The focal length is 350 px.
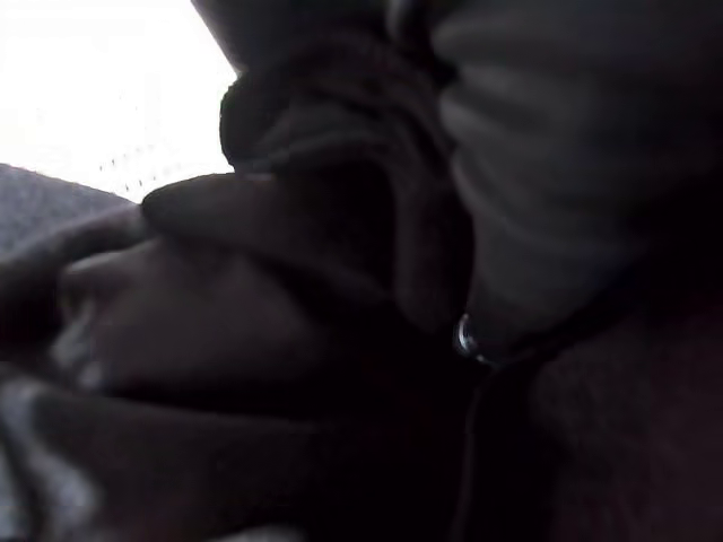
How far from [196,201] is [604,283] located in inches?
3.53

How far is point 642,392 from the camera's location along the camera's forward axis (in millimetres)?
66

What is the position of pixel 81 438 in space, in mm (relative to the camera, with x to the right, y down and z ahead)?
(-65, 33, 81)

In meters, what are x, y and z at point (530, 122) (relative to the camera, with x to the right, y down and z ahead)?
(0.031, -0.033, 0.070)

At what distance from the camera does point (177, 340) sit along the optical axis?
80 mm

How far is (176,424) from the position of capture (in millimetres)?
73

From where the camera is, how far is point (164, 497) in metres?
0.07

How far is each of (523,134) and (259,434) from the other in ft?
0.26

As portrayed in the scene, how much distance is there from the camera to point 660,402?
0.06m

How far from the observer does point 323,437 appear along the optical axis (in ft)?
0.24

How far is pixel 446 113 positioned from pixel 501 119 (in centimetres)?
1.1

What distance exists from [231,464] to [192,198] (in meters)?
0.06

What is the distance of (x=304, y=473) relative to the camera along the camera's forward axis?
2.69 inches

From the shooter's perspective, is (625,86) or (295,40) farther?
(295,40)

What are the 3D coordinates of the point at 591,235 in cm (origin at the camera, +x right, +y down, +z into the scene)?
(4.0, -1.0, 6.5)

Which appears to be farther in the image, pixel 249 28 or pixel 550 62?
pixel 249 28

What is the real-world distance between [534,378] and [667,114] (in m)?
0.06

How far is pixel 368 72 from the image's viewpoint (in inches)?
3.16

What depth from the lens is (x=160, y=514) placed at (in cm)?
6.6

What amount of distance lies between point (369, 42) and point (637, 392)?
88 millimetres
